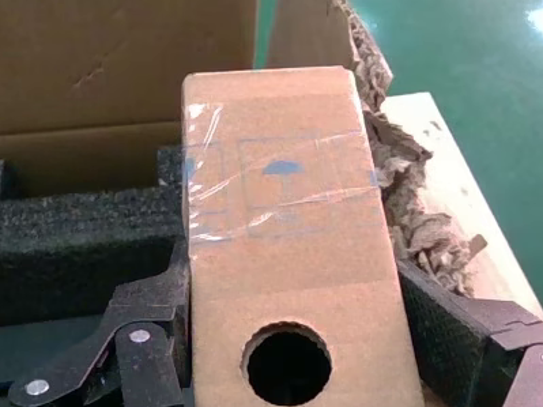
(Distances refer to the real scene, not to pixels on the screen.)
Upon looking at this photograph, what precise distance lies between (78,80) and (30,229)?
91 millimetres

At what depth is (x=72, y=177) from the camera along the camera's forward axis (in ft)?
1.312

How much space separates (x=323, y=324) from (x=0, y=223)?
0.262 metres

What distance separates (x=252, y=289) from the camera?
133 mm

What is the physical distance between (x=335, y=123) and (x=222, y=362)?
0.237 feet

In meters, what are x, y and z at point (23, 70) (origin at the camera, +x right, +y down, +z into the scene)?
(-0.140, -0.075, 0.338)

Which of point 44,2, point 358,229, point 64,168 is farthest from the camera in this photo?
point 64,168

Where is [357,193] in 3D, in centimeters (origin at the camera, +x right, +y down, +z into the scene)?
(2.1, -0.2, 14.9)

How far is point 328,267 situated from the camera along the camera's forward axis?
0.137m

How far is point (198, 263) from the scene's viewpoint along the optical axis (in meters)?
0.136

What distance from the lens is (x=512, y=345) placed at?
11.4 centimetres

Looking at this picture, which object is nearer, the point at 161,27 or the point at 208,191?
the point at 208,191

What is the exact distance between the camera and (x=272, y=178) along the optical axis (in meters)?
0.150

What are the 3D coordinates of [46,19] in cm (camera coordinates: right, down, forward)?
(-11.9, -9.7, 32.0)

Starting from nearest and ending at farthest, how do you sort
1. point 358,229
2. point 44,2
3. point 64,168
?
point 358,229, point 44,2, point 64,168

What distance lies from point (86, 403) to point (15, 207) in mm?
267

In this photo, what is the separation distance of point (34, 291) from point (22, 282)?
12 millimetres

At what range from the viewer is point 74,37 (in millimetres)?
330

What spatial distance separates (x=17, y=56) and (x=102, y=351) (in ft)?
0.884

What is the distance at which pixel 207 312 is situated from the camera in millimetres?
129

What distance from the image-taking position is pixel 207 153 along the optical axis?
6.05 inches

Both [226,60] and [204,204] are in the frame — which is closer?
[204,204]

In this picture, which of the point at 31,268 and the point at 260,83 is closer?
the point at 260,83
